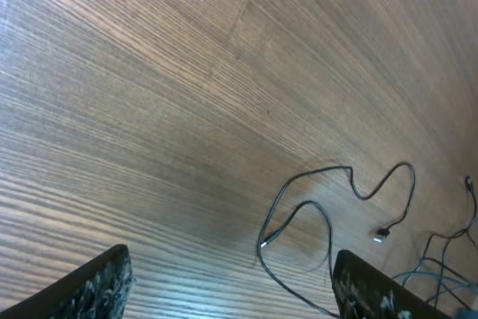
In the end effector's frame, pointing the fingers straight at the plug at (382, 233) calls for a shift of 23.5 cm right and 23.6 cm down.
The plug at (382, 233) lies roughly 44.2 cm from the fingertips.
